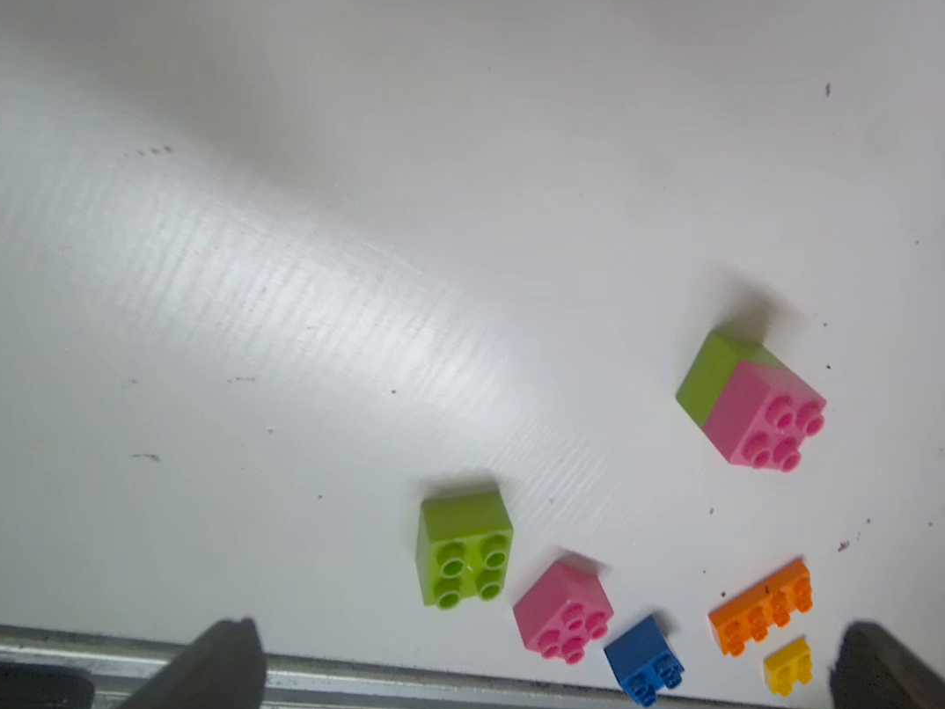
If the robot picked up the lime brick at (465, 534), it would carry it to the blue brick at (648, 669) by moving it to the right in the frame.
For the lime brick at (465, 534) versus the blue brick at (648, 669) in the camera frame, the vertical direction is up.
